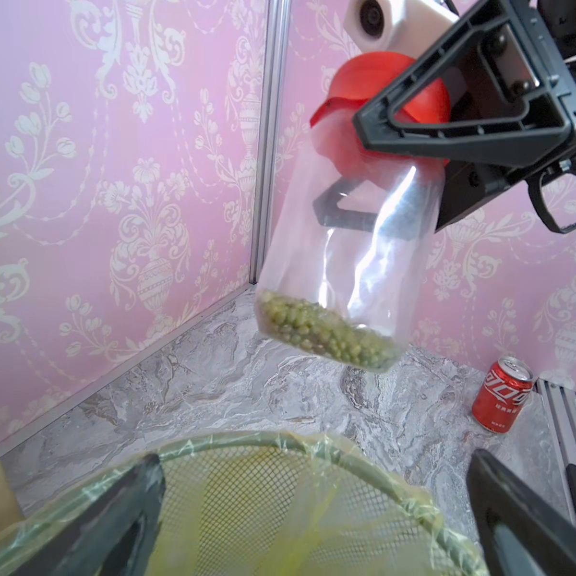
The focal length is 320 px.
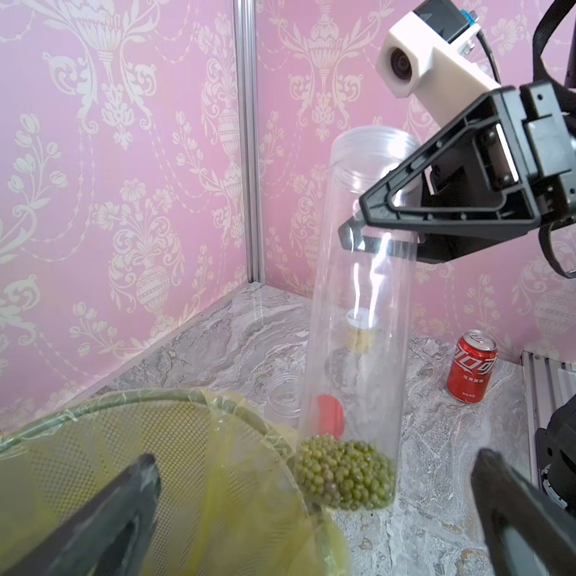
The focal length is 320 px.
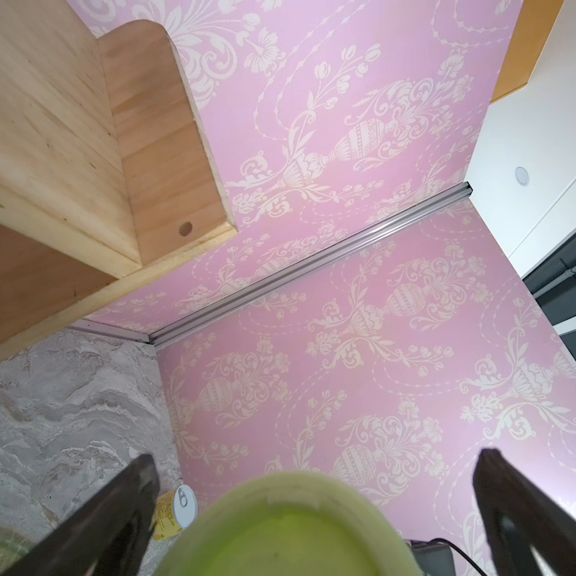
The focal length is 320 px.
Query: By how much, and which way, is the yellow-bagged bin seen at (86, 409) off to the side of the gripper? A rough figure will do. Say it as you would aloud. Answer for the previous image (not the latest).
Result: left: sixteen centimetres
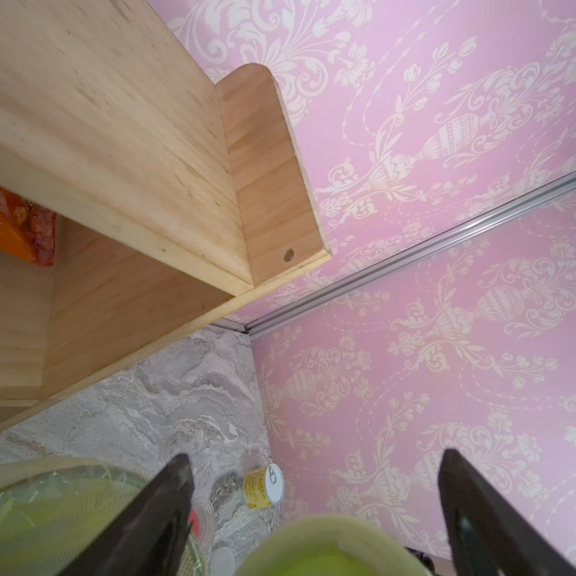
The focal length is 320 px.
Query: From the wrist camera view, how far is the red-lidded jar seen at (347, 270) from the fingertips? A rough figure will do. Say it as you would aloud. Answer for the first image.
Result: seven centimetres
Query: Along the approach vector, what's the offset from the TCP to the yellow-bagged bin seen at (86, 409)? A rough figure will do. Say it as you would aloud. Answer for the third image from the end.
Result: ten centimetres
